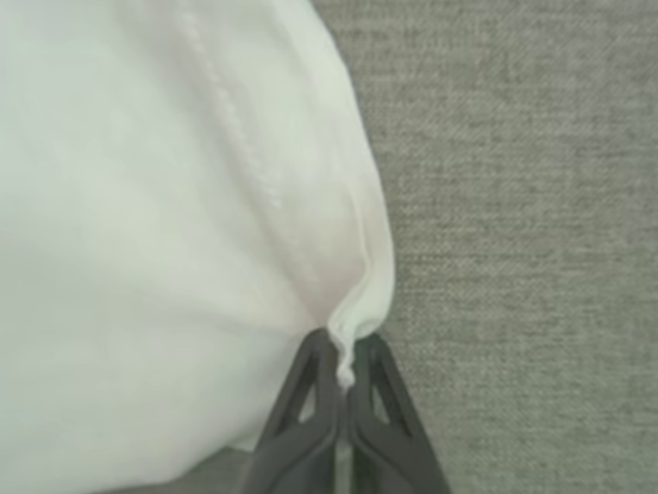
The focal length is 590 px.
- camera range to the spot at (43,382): 3.9 in
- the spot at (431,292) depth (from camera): 3.9 in
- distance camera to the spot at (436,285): 3.9 in
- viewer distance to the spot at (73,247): 3.8 in
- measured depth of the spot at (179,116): 3.9 in
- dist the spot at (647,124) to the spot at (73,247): 3.9 in
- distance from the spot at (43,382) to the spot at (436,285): 2.8 in
